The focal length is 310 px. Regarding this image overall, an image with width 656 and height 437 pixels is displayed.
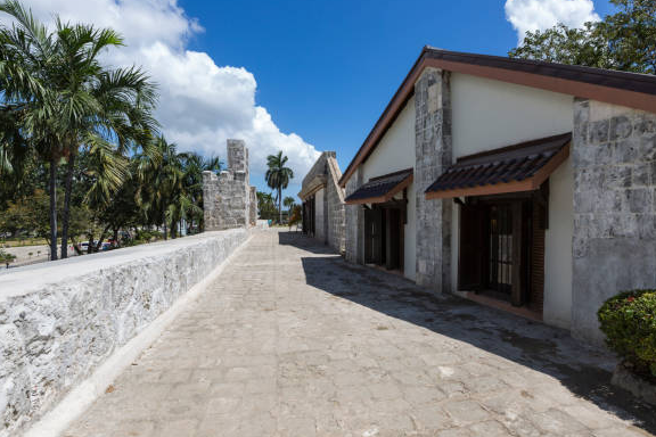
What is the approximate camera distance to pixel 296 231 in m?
29.6

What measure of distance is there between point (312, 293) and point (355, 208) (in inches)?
205

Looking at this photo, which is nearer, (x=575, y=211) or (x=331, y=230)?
(x=575, y=211)

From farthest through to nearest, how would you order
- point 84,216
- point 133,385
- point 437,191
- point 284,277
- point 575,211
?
point 84,216
point 284,277
point 437,191
point 575,211
point 133,385

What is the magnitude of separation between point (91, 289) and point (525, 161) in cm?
544

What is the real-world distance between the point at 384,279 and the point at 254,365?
545 cm

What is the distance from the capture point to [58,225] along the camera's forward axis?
22.5 metres

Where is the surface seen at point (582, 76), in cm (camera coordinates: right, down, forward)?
(310, -172, 375)

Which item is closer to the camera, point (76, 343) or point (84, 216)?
point (76, 343)

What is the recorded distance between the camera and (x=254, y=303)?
5.88 meters

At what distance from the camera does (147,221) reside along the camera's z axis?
2473 centimetres

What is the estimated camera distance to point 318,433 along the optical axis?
2.27 metres

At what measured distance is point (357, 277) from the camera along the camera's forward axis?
28.2 feet

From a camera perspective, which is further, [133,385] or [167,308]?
[167,308]

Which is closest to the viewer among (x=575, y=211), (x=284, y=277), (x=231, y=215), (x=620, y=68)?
(x=575, y=211)

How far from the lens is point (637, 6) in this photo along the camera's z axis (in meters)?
10.1

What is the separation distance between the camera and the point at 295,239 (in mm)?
20964

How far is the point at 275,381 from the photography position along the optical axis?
3.00 metres

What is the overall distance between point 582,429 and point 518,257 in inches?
126

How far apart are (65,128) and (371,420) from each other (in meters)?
8.57

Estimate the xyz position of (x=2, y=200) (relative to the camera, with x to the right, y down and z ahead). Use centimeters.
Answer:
(-1984, -105, 1965)

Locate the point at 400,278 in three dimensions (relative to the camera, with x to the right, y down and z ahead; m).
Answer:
(1.97, 1.63, 8.36)

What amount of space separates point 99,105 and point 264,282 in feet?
20.4
